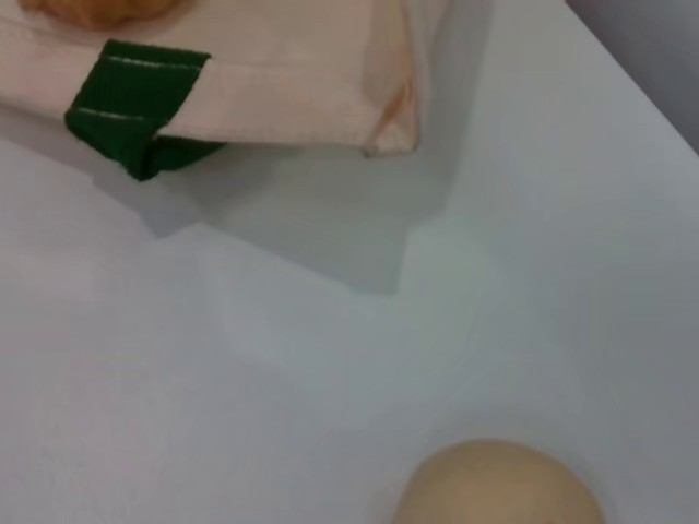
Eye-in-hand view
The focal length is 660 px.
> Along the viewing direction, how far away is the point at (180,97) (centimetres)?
about 20.8 cm
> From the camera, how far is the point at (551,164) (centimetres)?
about 26.4 cm
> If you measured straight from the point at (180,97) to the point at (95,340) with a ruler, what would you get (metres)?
about 0.081 m
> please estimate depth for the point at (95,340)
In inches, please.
about 8.3 in
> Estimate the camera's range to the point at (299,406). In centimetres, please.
about 21.5 cm
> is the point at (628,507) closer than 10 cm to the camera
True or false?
false
